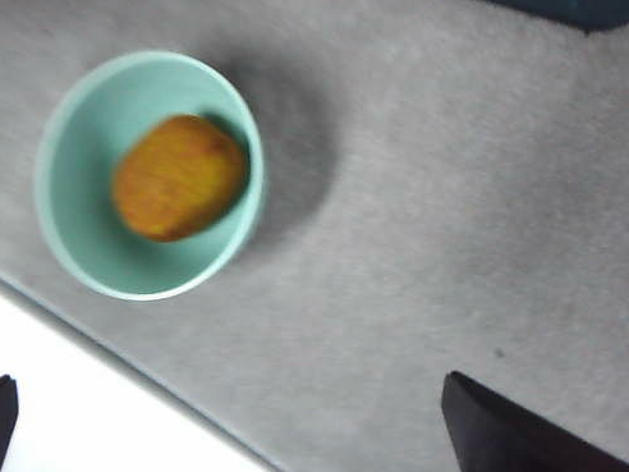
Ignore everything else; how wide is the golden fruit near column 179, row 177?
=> Approx. 6.9 centimetres.
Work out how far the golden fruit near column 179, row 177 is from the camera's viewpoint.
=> Approx. 28.1 centimetres.
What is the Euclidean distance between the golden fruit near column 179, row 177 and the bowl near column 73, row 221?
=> Approx. 6.6 centimetres.
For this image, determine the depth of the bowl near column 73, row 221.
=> Approx. 30.4 centimetres.
